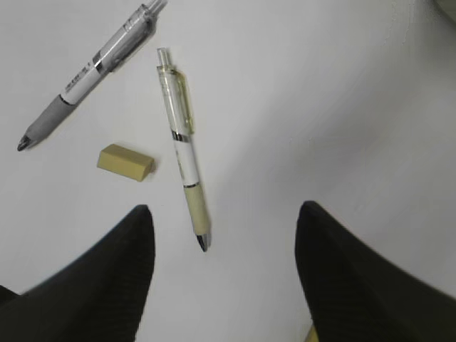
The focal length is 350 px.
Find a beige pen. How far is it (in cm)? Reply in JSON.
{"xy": [183, 146], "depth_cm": 23.9}
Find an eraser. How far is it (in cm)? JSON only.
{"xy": [126, 161], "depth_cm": 23.3}
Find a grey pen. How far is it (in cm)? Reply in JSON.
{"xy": [89, 75], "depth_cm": 22.9}
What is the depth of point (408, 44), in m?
0.220
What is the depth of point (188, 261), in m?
0.274
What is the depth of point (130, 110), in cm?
24.3
